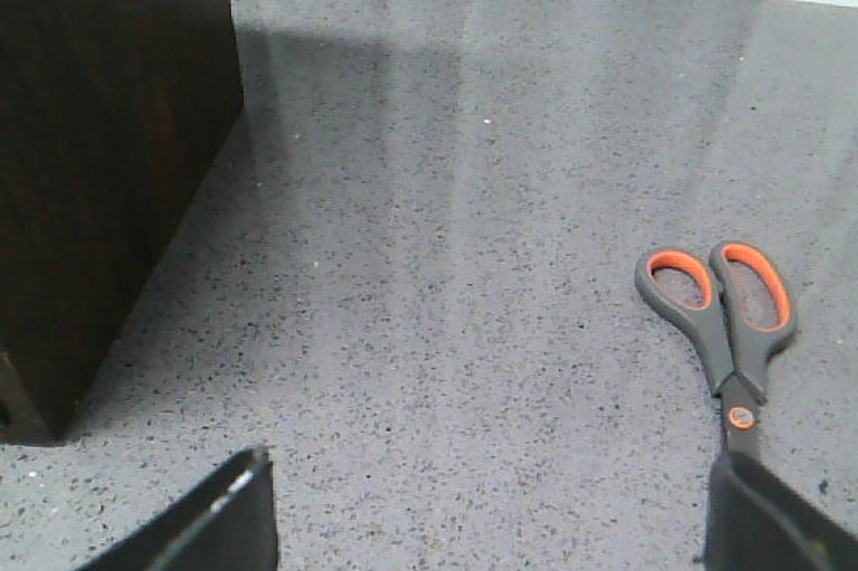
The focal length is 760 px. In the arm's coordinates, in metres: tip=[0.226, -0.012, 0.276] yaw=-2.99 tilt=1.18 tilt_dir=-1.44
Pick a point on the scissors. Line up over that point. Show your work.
Scissors: at (736, 346)
Going straight down, the gripper lands: below the picture
Error right in the picture: about 0.119 m
Error up in the picture: about 0.179 m
Picture right, in the arm's axes = (cos(yaw), sin(yaw)) = (cos(-2.99), sin(-2.99)) = (-0.989, -0.151)
Picture up, in the arm's axes = (-sin(yaw), cos(yaw)) = (0.151, -0.989)
Move = error right * picture right + error up * picture up = 0.119 * (-0.989, -0.151) + 0.179 * (0.151, -0.989) = (-0.091, -0.195) m
Goal = tip + move = (0.226, -0.012) + (-0.091, -0.195) = (0.135, -0.207) m
Distance to move = sqrt((-0.091)^2 + (-0.195)^2) = 0.215 m
Lined up before the move (within 0.02 m)? 0.215 >= 0.02, so no
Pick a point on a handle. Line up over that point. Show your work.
Handle: at (702, 320)
Going straight down, the gripper lands: below the picture
Error right in the picture: about 0.105 m
Error up in the picture: about 0.193 m
Picture right, in the arm's axes = (cos(yaw), sin(yaw)) = (cos(-2.99), sin(-2.99)) = (-0.989, -0.151)
Picture up, in the arm's axes = (-sin(yaw), cos(yaw)) = (0.151, -0.989)
Move = error right * picture right + error up * picture up = 0.105 * (-0.989, -0.151) + 0.193 * (0.151, -0.989) = (-0.075, -0.207) m
Goal = tip + move = (0.226, -0.012) + (-0.075, -0.207) = (0.151, -0.219) m
Distance to move = sqrt((-0.075)^2 + (-0.207)^2) = 0.220 m
Lined up before the move (within 0.02 m)? 0.220 >= 0.02, so no
